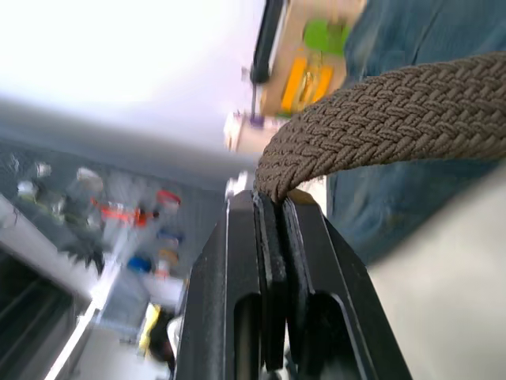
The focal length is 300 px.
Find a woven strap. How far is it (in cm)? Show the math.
Location: (435, 110)
Endpoints: (372, 76), (389, 163)
Apparent size = sqrt((389 - 372)**2 + (163 - 76)**2) = 89 px
Real size ~ 2.2 cm
Depth = focal length * real size / apparent size = 300 * 2.2 / 89 = 7.4 cm
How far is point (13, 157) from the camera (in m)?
1.053
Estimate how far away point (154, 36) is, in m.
0.708
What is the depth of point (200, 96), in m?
0.803
